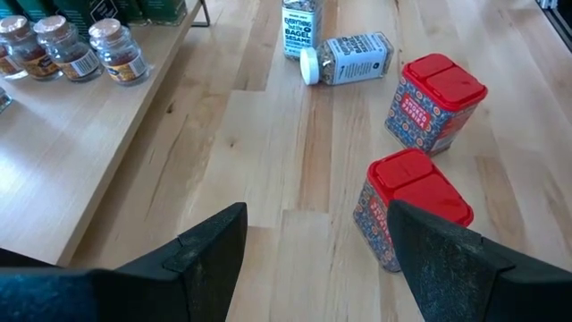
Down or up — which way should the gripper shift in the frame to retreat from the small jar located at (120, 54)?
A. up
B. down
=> B. down
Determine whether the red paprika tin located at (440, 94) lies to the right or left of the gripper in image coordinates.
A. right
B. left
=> A. right
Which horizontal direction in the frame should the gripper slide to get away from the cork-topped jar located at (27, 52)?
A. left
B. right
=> B. right
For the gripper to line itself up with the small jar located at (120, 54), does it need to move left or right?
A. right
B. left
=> B. left
